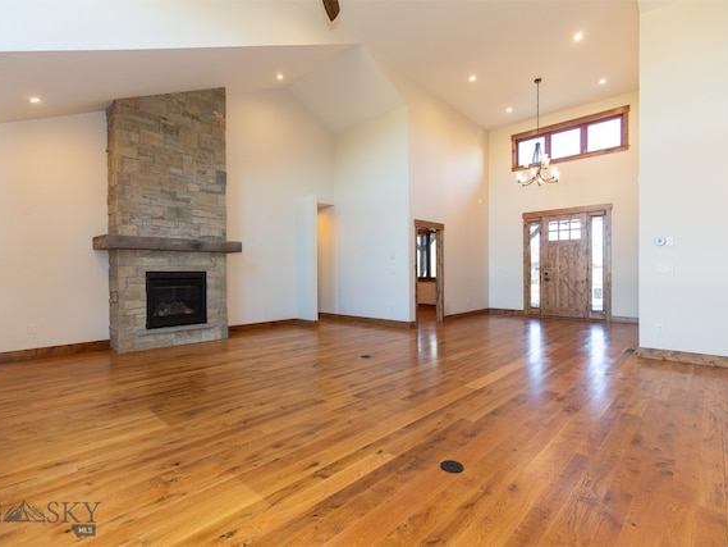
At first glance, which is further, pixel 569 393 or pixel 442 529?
pixel 569 393

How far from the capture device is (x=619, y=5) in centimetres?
517

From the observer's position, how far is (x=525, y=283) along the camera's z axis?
9.13m

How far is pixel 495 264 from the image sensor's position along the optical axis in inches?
382

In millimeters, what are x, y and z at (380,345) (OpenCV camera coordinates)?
(244, 1085, 5599)

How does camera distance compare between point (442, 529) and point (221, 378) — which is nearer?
point (442, 529)

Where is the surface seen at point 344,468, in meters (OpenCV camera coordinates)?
(-0.11, 1.11, 2.10)

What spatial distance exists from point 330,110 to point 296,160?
1308 mm

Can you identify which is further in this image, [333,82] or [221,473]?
[333,82]

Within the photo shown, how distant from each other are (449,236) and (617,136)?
400 cm

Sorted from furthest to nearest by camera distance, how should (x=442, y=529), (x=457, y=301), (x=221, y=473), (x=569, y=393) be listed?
(x=457, y=301), (x=569, y=393), (x=221, y=473), (x=442, y=529)

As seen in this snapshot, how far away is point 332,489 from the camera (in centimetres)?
188

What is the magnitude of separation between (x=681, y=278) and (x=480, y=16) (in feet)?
14.3

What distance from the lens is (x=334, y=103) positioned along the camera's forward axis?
765 centimetres

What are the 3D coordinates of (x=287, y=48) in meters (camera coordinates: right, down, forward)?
(-1.08, -3.16, 5.14)

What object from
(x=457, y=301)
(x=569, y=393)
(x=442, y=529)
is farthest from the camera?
(x=457, y=301)

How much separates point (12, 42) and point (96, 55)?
27.1 inches

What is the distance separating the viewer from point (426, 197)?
25.3 ft

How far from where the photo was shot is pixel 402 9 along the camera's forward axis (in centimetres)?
514

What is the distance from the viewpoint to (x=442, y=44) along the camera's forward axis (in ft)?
19.6

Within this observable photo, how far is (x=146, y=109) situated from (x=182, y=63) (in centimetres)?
121

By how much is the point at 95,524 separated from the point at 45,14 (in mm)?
4331

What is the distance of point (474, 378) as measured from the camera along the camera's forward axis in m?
3.85
